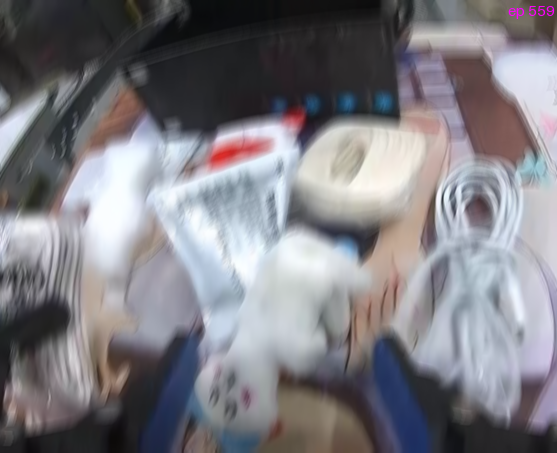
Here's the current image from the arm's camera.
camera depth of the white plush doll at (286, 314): 0.12 metres
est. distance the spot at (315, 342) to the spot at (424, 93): 0.18 metres
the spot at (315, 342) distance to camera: 0.12 metres
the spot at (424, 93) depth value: 0.22 metres
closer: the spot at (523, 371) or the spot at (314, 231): the spot at (523, 371)
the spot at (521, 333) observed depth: 0.11 metres
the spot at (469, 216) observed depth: 0.16 metres
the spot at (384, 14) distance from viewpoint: 0.15 metres
